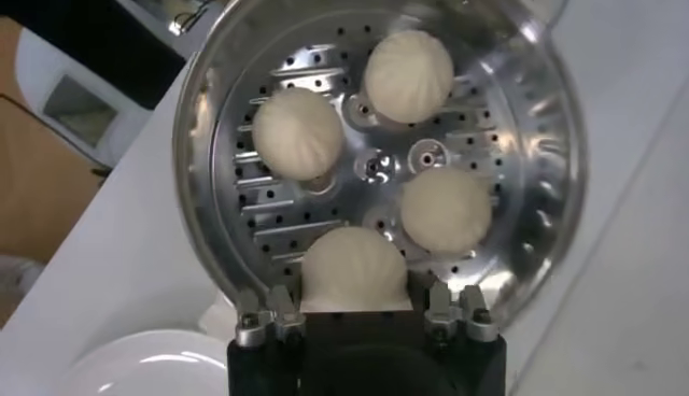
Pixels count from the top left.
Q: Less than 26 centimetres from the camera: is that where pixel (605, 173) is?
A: no
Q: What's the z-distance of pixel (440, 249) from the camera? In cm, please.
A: 28.4 centimetres
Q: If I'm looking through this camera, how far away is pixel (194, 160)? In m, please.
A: 0.259 metres
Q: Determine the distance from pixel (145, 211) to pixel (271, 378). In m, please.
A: 0.395 metres
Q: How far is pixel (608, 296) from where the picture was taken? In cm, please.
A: 49.0 centimetres
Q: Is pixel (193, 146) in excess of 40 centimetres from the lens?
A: no
